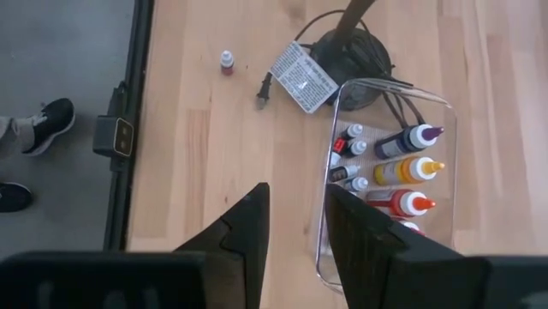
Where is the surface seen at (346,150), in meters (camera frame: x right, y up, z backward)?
(0.109, 0.005, -0.406)

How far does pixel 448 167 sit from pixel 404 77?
162 mm

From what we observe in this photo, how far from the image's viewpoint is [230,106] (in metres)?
0.415

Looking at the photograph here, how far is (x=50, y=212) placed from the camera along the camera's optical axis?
111.6cm

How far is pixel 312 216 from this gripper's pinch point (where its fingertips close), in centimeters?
30.4

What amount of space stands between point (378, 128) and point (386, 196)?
0.409 ft

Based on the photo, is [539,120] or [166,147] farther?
[539,120]

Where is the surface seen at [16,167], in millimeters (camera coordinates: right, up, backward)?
(-1049, -56, -1132)

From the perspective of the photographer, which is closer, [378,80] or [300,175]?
[378,80]

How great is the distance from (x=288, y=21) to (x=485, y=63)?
35.4 cm

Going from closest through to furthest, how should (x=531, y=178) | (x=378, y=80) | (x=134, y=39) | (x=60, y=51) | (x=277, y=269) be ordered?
(x=378, y=80), (x=277, y=269), (x=134, y=39), (x=531, y=178), (x=60, y=51)

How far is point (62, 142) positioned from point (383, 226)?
56.70 inches

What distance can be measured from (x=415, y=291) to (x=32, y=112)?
157.1 cm

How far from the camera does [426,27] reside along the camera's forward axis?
0.481 meters

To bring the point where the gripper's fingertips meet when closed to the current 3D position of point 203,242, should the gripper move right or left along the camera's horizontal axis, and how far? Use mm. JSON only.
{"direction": "left", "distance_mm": 26}

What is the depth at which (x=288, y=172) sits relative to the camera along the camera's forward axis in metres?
0.408

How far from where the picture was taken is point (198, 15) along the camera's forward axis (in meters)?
0.434

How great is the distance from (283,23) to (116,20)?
47.49 inches

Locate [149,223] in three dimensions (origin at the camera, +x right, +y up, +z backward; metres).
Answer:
(-0.165, -0.093, -0.374)

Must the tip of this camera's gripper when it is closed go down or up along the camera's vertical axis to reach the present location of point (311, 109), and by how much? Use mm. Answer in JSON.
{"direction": "up", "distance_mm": 84}

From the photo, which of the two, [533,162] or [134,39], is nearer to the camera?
[134,39]

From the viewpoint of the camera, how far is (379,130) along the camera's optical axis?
1.432 feet

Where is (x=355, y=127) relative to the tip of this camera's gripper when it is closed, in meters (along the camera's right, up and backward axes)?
(0.105, 0.055, -0.275)

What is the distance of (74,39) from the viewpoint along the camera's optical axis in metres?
1.266

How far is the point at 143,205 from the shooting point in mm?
377

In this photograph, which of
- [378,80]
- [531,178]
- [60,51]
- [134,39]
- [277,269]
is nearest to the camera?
[378,80]

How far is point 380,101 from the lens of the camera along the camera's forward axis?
445 millimetres
